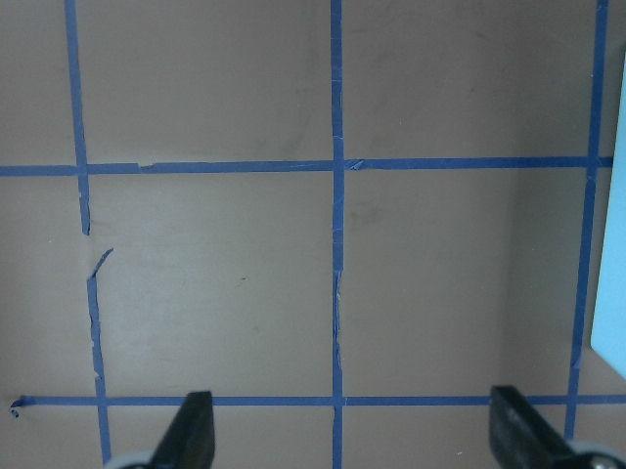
Question: how far away is the spot at pixel x=416, y=69 from the camera in this shot
Answer: About 41.4 centimetres

Question: Is it more than 100 centimetres from the camera to the spot at pixel x=166, y=229? Reply YES or NO.
Answer: NO

Question: Can you measure the spot at pixel x=496, y=345 to the spot at pixel x=248, y=177?
Answer: About 29.7 centimetres

Question: Guess how far the spot at pixel x=496, y=345 is from the lens.
Answer: About 45.4 centimetres

Question: I want to know how far the spot at pixel x=35, y=259 is from the camera.
Answer: About 45.1 centimetres

Question: How far off is the spot at pixel x=416, y=69 from the spot at pixel x=35, y=259?
Answer: About 41.3 centimetres

